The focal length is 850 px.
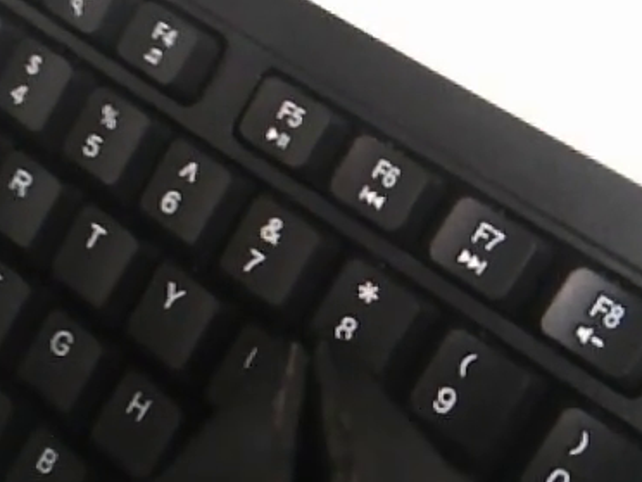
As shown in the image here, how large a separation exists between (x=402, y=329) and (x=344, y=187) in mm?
24

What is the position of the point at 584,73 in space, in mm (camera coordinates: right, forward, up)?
(45, 145, 28)

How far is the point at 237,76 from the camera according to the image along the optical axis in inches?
5.86

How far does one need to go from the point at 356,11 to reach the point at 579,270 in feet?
0.211

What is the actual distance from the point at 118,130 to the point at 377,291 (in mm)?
56

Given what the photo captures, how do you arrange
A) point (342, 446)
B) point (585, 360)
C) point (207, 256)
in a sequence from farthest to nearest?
1. point (207, 256)
2. point (585, 360)
3. point (342, 446)

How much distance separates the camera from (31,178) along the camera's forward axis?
0.158 m

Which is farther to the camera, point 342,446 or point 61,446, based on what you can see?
point 61,446

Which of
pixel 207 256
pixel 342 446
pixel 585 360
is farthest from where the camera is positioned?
pixel 207 256

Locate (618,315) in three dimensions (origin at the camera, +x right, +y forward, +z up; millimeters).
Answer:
(42, 123, -10)

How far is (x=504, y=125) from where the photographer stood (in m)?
0.133

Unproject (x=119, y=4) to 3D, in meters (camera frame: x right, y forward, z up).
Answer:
(-0.037, 0.153, 0.043)

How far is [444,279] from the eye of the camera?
0.442ft

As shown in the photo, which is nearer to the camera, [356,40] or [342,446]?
[342,446]

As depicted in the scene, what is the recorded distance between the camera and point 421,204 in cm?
13.4

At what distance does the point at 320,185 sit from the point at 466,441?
46mm

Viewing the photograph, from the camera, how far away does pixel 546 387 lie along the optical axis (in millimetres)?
128

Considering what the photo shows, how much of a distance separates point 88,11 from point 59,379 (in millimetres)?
67

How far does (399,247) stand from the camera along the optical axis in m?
0.137

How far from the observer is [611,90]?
14.4 cm

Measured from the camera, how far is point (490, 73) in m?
0.148

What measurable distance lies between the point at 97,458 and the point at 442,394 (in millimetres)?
63

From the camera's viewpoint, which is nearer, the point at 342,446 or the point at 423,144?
the point at 342,446
